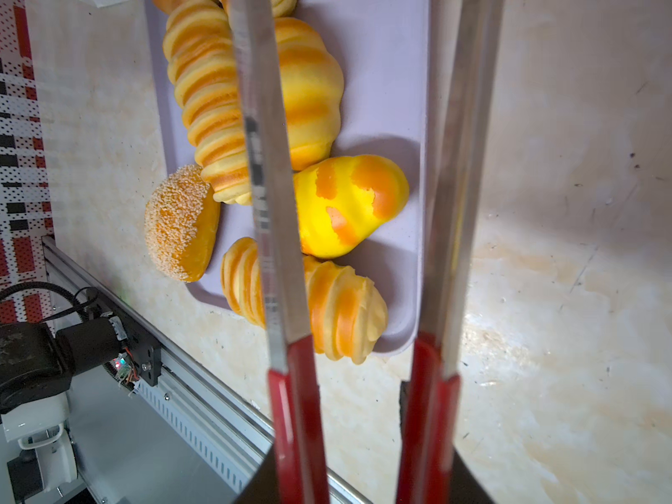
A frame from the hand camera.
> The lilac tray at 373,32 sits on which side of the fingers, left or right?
Right
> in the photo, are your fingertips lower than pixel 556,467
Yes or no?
No
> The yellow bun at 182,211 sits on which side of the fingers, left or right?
Left
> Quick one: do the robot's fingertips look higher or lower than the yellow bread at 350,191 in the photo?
Lower
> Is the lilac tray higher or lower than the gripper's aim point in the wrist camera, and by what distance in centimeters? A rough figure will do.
Up by 12 cm
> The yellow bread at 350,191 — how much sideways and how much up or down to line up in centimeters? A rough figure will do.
Left by 0 cm, up by 4 cm
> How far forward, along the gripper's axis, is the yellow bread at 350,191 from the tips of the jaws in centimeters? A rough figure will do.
10 cm
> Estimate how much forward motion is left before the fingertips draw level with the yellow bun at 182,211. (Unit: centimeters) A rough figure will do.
16 cm
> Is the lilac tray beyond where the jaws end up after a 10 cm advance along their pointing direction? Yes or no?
Yes
